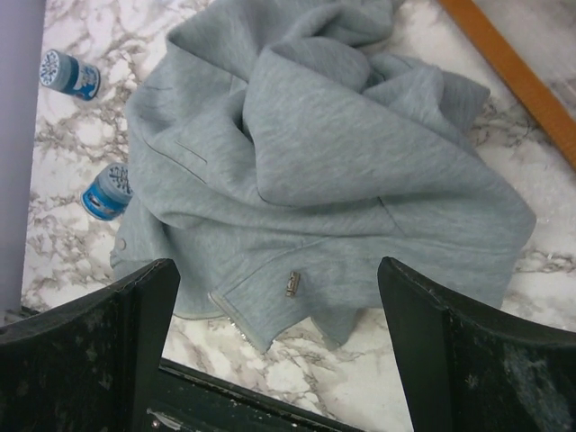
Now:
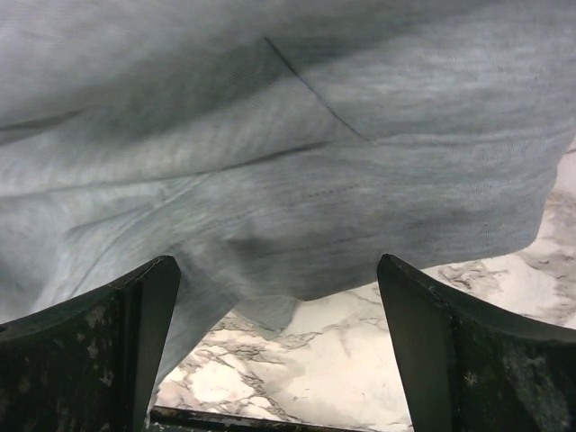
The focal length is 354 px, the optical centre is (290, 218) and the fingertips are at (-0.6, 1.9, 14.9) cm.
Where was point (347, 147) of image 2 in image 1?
[399, 239]
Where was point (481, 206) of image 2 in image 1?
[463, 283]
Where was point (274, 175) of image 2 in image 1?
[362, 245]
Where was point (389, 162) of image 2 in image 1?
[418, 250]
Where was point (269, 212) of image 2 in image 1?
[355, 262]
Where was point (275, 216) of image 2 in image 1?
[358, 264]
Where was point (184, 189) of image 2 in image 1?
[314, 242]
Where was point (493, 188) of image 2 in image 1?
[470, 275]
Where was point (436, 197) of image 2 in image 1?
[440, 273]
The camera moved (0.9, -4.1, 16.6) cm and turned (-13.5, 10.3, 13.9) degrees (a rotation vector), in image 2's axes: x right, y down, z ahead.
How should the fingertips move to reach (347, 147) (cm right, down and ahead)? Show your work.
Match in image 1: (399, 239)
Lens distortion: small, but the parallax is too slight for a reliable depth
Depth by eye ≈ 13.6 cm
Right of the camera = (x − centre x) × depth ÷ focal length = (347 − 290) × 13.6 ÷ 354 = 2.2 cm
Down from the camera = (y − centre y) × depth ÷ focal length = (147 − 218) × 13.6 ÷ 354 = -2.7 cm
From the fingertips = (right, down, depth) − fingertips = (2.2, -2.7, 13.6) − (-0.6, 1.9, 14.9) = (2.8, -4.6, -1.3) cm
Between the fingers? no
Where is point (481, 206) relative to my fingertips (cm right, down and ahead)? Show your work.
Match in image 1: (463, 283)
Lens distortion: small
Corrected for the turn = (463, 283) rotated by (13.5, -10.3, -13.9) degrees = (390, 165)
Shift in x = 390 − 481 = -91 px
Pixels from centre = 390 − 290 = 100 px
Depth = (focal length × move right − pixels from centre × move ahead) ÷ shift = (354 × 0.9 − 100 × 16.6) ÷ (-91) = (318.6 − 1660) ÷ (-91) = -1341.4 ÷ (-91) = 14.7 cm
Right of the camera = (x − centre x) × depth ÷ focal length = (481 − 290) × 14.7 ÷ 354 = 7.9 cm
Down from the camera = (y − centre y) × depth ÷ focal length = (206 − 218) × 14.7 ÷ 354 = -0.5 cm
From the fingertips = (right, down, depth) − fingertips = (7.9, -0.5, 14.7) − (-0.6, 1.9, 14.9) = (8.5, -2.4, -0.2) cm
Between the fingers? no
